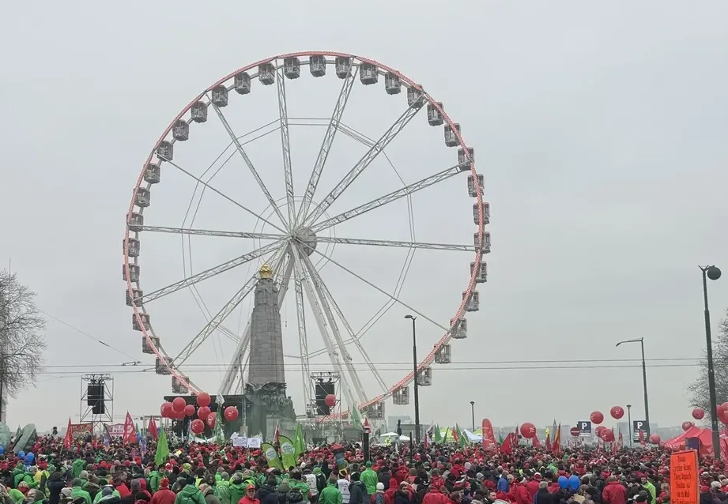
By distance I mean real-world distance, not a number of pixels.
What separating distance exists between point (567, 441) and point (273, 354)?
21867 mm

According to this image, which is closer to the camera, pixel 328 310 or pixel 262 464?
pixel 262 464

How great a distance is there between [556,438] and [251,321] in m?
15.9

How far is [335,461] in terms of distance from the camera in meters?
23.2

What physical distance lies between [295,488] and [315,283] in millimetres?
27460

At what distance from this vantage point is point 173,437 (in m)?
47.2

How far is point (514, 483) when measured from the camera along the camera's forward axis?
57.5 feet

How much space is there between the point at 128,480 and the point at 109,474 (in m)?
1.88

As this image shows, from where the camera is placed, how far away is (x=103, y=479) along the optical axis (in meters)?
16.2

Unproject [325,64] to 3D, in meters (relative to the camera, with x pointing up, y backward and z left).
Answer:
(9.54, -45.78, 1.98)

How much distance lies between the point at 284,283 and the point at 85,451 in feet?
53.7

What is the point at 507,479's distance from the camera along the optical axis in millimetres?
18886

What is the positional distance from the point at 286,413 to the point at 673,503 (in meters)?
37.3

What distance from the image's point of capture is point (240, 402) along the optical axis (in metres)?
47.8

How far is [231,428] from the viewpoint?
48.6m

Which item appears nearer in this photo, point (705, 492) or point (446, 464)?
point (705, 492)

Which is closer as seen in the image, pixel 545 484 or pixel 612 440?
pixel 545 484

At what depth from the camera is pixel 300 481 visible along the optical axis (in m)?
16.4

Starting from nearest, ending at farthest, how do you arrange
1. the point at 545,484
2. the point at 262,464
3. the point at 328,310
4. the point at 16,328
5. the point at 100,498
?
the point at 100,498, the point at 545,484, the point at 262,464, the point at 328,310, the point at 16,328

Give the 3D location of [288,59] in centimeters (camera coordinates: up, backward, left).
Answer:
(975, -4559, 382)

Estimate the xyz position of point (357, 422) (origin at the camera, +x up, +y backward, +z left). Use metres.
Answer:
(-7.77, -40.64, 0.29)

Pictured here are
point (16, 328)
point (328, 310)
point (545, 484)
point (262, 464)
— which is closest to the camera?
point (545, 484)

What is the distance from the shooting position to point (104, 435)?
173 feet
